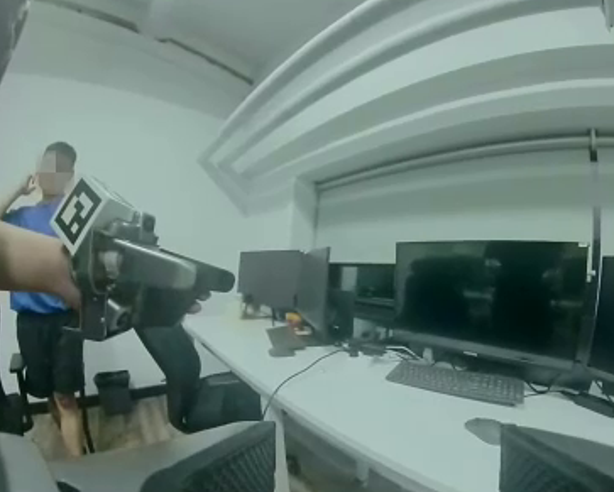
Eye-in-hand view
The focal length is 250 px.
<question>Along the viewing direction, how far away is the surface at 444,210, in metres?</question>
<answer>Estimated at 1.219 metres.</answer>
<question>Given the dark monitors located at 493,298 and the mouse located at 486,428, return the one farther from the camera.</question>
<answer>The dark monitors is further away.</answer>
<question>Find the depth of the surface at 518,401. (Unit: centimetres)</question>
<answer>Its depth is about 41.9 centimetres.</answer>
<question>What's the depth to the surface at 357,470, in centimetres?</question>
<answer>100.7 centimetres, roughly.</answer>
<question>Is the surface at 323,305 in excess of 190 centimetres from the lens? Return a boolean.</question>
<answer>false</answer>
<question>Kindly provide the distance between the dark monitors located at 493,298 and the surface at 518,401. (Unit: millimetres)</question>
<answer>I'd say 309 millimetres.</answer>
